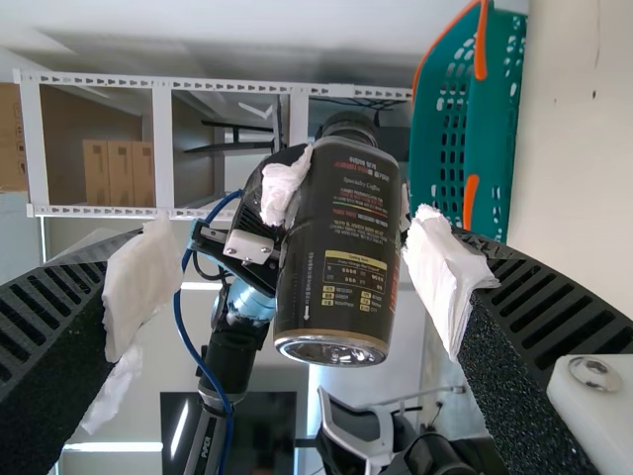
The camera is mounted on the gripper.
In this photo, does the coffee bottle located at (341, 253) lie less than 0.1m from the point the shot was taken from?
No
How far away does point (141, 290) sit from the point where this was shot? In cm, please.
10cm
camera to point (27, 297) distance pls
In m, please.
0.08m
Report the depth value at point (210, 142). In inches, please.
66in
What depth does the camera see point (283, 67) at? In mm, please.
1280mm
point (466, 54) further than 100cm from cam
No
